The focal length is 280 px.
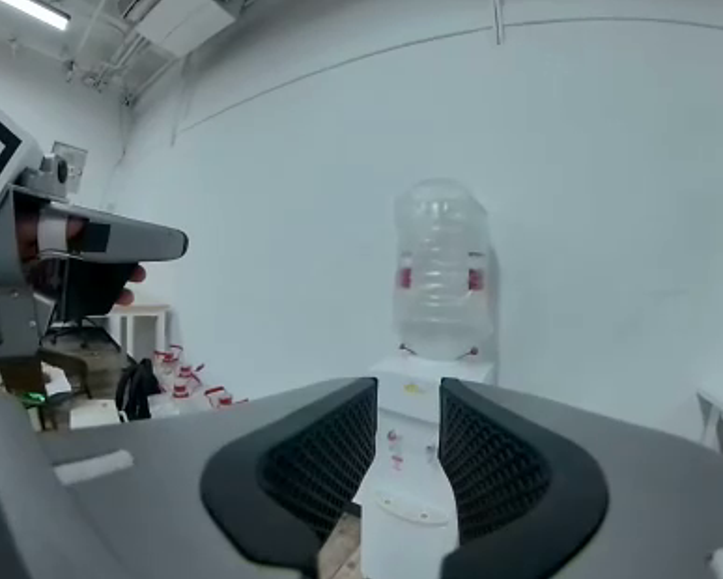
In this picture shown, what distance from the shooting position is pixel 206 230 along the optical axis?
1.657 metres

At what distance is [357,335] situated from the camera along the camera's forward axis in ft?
3.577

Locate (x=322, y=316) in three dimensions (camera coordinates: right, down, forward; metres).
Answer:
(-0.161, 0.112, 1.177)

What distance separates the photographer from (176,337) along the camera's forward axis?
6.088 ft

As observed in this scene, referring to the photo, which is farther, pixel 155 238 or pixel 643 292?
pixel 643 292

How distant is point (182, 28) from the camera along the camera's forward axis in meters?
1.488

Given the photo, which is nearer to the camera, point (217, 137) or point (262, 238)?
point (262, 238)

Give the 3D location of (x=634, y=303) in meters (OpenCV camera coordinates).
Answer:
(0.787, 0.073, 0.608)

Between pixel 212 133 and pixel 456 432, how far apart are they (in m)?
2.247

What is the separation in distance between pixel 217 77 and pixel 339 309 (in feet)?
6.947

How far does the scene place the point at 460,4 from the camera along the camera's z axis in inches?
32.16

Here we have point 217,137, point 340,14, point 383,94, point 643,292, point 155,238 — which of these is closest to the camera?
point 155,238

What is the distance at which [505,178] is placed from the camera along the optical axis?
2.607 feet

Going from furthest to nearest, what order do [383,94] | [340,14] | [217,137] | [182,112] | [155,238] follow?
[182,112] → [217,137] → [340,14] → [383,94] → [155,238]

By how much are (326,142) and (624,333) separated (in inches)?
53.35

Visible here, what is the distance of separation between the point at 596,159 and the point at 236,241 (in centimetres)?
165.1

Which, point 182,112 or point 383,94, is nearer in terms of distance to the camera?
point 383,94

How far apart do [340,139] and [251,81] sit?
102.4 centimetres

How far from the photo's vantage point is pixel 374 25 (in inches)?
41.22

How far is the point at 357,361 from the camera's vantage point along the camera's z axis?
1.094m

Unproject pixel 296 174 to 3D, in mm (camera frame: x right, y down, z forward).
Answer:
(-320, -531, 1260)

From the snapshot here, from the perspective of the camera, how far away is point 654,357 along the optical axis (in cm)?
57.5

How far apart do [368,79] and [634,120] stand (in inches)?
42.69
